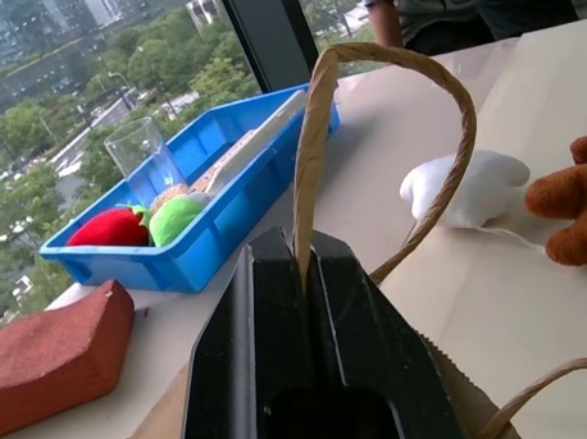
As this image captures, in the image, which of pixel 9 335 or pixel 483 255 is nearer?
pixel 483 255

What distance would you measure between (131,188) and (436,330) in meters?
0.359

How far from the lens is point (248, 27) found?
117.3cm

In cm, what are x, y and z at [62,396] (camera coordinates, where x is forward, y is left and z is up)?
(35.3, 16.9, -13.0)

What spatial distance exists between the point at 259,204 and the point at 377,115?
0.207 metres

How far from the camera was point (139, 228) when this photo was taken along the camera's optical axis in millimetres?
497

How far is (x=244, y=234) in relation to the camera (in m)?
0.469

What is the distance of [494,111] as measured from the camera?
0.492m

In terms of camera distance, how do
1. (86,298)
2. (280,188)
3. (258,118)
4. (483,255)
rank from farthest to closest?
(258,118)
(280,188)
(86,298)
(483,255)

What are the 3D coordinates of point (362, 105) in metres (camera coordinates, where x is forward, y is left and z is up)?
(0.660, -0.087, 0.147)

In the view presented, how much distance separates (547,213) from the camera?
0.308 meters

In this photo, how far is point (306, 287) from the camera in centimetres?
7.6

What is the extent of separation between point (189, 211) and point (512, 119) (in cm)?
30.0

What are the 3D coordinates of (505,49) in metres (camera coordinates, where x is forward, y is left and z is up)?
(0.662, -0.268, 0.217)

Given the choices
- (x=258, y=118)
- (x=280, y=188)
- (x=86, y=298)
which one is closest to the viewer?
(x=86, y=298)

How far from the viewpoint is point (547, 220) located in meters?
0.334

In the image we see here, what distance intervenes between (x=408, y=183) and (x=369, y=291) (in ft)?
1.005

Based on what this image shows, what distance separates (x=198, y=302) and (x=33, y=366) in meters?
0.135

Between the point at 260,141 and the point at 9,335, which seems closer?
the point at 9,335

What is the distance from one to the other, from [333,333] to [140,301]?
1.379 ft

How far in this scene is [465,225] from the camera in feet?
1.109

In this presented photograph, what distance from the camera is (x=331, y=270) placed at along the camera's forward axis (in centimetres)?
7.4
